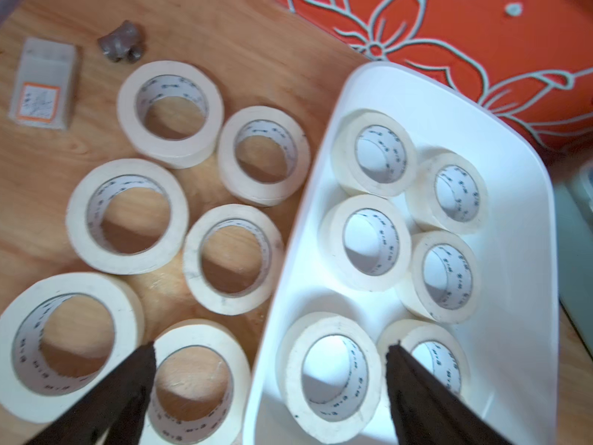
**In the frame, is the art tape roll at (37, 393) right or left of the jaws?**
Left

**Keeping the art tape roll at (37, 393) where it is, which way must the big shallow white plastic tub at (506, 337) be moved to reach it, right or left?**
Left

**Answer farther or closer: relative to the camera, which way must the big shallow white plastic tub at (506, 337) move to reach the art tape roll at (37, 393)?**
Closer

